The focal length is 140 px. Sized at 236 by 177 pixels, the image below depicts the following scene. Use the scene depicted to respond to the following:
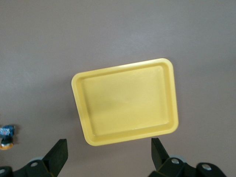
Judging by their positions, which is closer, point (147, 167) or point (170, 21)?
point (170, 21)

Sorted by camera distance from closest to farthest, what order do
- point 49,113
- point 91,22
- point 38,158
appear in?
point 91,22 < point 49,113 < point 38,158

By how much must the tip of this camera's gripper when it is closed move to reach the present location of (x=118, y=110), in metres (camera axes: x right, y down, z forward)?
(0.009, 0.017, 0.348)

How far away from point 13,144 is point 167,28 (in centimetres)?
68.9

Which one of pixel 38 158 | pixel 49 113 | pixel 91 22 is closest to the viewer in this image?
pixel 91 22

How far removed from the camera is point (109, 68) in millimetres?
458

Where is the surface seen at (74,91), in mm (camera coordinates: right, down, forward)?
(-146, 8, 470)

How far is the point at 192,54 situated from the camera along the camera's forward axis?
47.4 centimetres

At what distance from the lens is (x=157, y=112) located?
1.687 feet

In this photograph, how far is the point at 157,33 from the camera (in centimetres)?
46.0

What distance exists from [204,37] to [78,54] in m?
0.42

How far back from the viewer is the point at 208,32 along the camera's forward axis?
0.46m

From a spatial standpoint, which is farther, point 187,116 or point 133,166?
point 133,166

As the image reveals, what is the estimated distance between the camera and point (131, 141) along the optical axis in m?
0.54

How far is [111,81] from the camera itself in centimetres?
49.0

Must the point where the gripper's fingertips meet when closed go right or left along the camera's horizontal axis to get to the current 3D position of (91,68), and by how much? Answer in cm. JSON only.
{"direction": "left", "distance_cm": 8.2}

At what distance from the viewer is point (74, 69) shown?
0.48 metres

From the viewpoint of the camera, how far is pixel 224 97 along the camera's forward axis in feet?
1.66

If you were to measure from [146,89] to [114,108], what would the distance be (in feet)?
0.43

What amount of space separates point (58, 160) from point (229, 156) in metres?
0.68

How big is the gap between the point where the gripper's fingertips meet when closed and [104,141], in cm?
36.9

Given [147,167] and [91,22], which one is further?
[147,167]

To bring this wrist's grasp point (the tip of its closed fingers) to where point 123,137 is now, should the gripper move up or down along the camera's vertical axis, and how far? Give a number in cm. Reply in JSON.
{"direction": "down", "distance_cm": 11.1}

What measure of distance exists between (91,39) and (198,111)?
0.46m

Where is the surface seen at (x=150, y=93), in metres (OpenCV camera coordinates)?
(0.110, 0.015, 0.499)

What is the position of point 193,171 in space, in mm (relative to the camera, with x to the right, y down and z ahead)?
(52, 58, 99)

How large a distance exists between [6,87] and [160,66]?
0.54m
